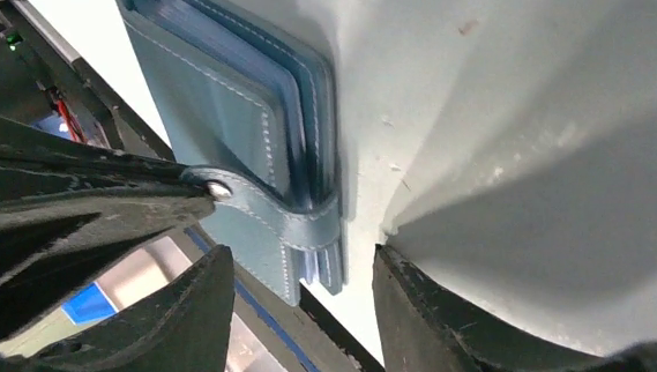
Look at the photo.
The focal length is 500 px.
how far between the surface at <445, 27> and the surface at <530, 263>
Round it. 0.05 m
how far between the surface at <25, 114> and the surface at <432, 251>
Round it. 0.33 m
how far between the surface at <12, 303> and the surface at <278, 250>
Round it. 0.08 m
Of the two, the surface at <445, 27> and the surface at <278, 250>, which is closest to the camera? the surface at <445, 27>
